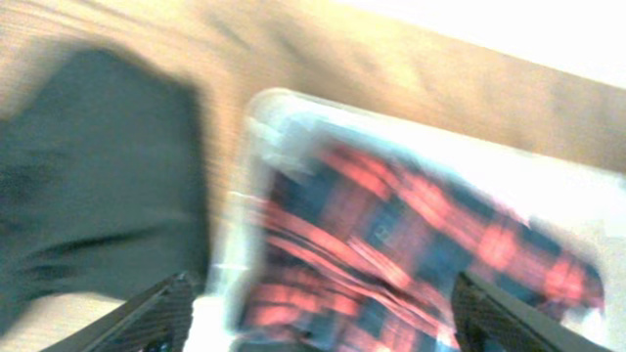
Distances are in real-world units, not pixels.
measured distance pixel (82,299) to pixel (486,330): 360mm
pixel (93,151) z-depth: 331mm
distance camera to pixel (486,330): 77mm
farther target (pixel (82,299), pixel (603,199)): pixel (603,199)
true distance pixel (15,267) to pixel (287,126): 290mm
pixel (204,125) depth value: 362mm
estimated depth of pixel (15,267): 296mm
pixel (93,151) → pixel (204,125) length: 116mm
